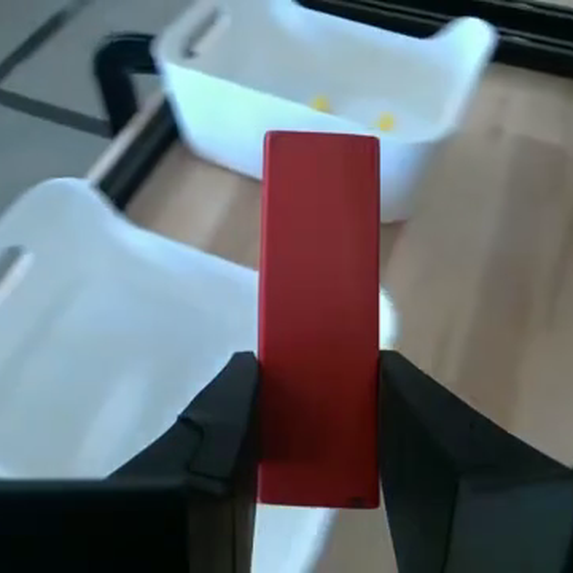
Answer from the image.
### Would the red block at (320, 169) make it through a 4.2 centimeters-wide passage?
yes

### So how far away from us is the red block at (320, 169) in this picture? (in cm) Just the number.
10.6

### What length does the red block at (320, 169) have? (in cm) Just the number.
7.4

